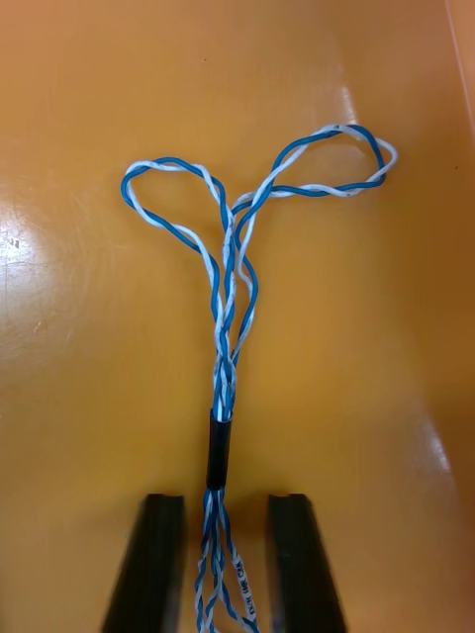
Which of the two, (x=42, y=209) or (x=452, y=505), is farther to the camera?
(x=452, y=505)

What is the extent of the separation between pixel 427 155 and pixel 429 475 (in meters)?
0.080

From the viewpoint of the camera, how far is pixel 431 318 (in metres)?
0.093

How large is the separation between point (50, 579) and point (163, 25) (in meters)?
0.139

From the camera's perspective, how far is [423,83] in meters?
0.082

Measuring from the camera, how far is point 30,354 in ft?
0.301

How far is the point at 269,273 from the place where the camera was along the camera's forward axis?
8.9cm

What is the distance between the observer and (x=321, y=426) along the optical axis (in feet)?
0.323

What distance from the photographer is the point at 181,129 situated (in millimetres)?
82

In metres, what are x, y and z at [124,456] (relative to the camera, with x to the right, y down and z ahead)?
(-0.027, 0.036, 0.099)

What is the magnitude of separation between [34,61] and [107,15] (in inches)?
0.69

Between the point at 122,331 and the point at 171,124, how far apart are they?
0.154ft

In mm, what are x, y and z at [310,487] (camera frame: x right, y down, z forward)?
(21, 45, 103)

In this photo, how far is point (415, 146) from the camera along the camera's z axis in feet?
0.276

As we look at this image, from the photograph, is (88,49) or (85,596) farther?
(85,596)

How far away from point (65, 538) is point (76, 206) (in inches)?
3.40

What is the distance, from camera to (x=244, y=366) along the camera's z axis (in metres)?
0.094

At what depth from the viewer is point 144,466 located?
99 millimetres

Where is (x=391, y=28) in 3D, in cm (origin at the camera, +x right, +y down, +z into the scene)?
(3.3, -5.9, 7.9)

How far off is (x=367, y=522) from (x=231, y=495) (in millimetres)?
39

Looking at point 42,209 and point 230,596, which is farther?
point 230,596
